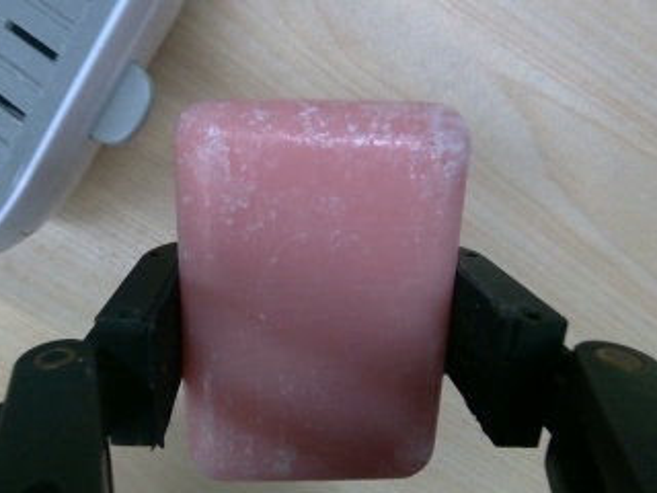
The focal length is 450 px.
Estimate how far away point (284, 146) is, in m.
0.073
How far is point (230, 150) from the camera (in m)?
0.074
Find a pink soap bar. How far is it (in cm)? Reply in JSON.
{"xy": [321, 183], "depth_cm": 7.5}
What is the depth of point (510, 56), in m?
0.140
